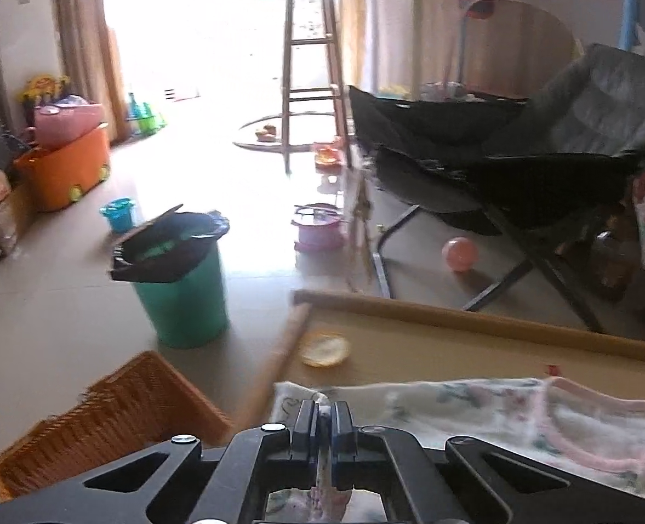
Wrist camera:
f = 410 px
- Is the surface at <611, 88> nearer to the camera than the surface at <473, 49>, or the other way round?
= surface at <611, 88>
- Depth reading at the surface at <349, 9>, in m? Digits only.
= 1.95
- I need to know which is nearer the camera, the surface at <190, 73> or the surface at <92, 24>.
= surface at <92, 24>
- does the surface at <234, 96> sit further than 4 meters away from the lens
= no
